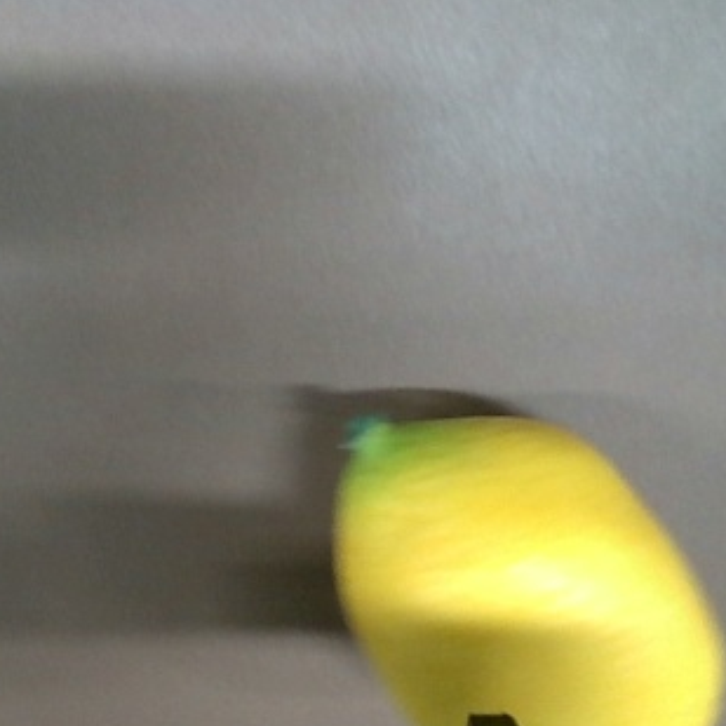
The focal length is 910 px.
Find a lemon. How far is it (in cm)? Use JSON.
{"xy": [515, 583], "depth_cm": 14.4}
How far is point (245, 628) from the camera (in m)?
0.208
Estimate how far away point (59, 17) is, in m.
0.174
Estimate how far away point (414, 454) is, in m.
0.159
